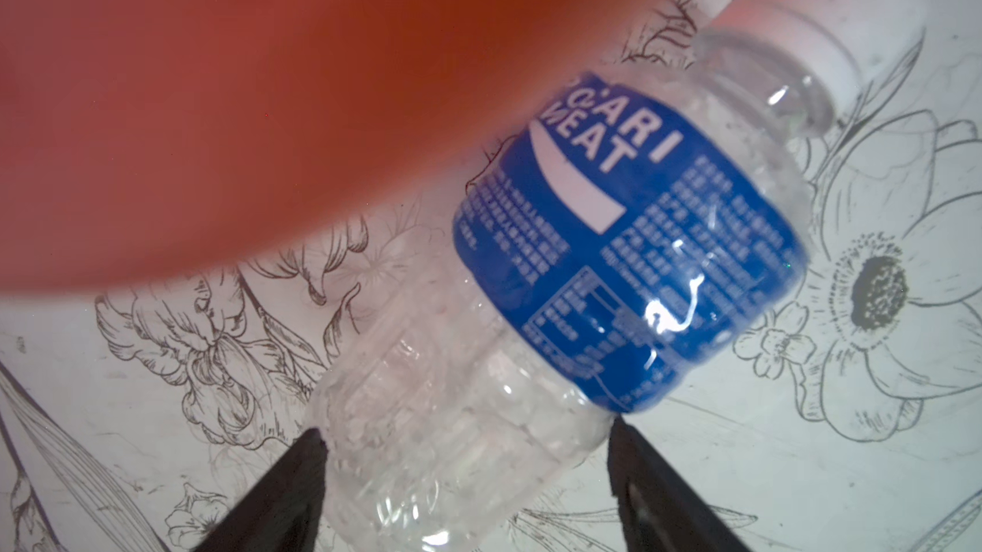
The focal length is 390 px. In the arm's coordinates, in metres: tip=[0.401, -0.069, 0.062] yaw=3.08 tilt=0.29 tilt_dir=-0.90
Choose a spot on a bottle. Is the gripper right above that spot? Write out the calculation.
Bottle: pixel (633, 226)
Spot straight below the gripper: (498, 336)
Offset right in the image ≈ 0.031 m
Offset up in the image ≈ 0.056 m
Image right, in the arm's axes = (cos(yaw), sin(yaw)) = (cos(3.08), sin(3.08)) = (-0.998, 0.062)
Image up, in the arm's axes = (-sin(yaw), cos(yaw)) = (-0.062, -0.998)
Move = offset right * image right + offset up * image up = 0.031 * (-0.998, 0.062) + 0.056 * (-0.062, -0.998) = (-0.034, -0.054) m
Target = tip + move = (0.401, -0.069) + (-0.034, -0.054) = (0.367, -0.123) m
Distance to move = sqrt((-0.034)^2 + (-0.054)^2) = 0.064 m
Lined up (within 0.02 m)? 0.064 >= 0.02, so no
